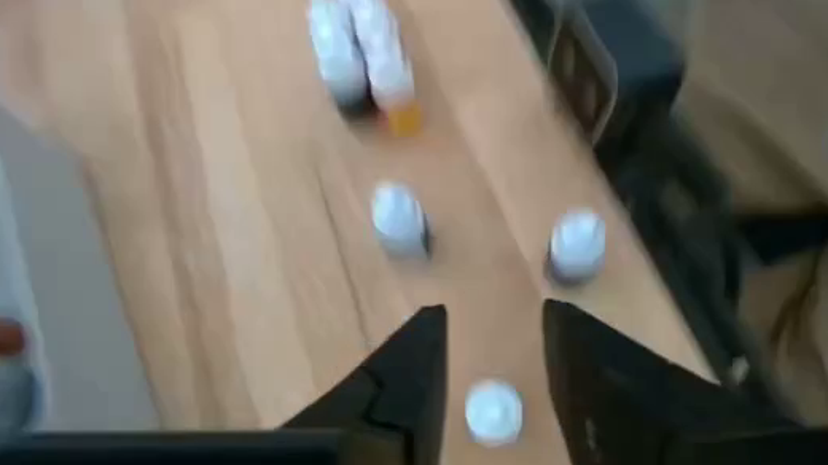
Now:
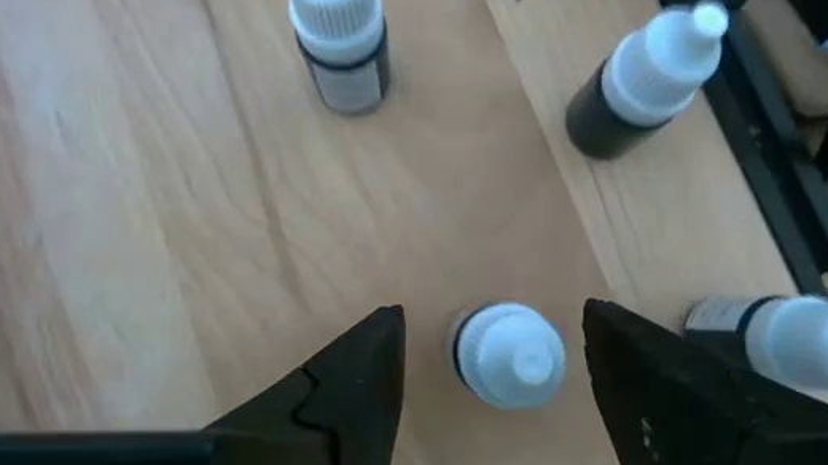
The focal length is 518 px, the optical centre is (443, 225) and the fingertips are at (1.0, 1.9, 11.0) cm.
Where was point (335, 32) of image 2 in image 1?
[395, 230]
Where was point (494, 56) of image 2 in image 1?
[498, 229]
